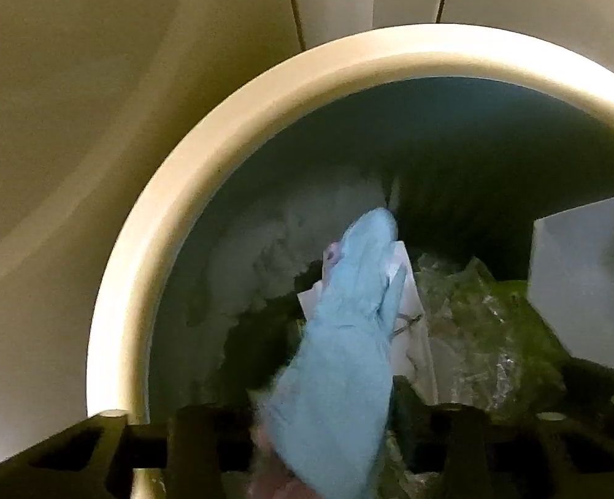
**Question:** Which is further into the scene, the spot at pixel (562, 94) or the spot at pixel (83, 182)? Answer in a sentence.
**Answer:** I think the spot at pixel (562, 94).

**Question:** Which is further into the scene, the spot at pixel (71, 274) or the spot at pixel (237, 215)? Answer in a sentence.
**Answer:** I think the spot at pixel (237, 215).

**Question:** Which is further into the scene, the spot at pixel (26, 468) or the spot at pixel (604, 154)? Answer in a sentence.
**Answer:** I think the spot at pixel (604, 154).

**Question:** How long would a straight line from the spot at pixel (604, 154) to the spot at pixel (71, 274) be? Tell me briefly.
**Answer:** Looks like 24.1 cm.

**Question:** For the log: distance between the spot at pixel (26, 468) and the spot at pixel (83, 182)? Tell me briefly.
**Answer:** Straight line: 10.3 cm.

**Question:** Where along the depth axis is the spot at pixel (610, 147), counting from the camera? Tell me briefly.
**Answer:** Maybe 17.7 cm.

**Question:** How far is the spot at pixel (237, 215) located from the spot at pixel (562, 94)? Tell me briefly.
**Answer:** Roughly 15.0 cm.

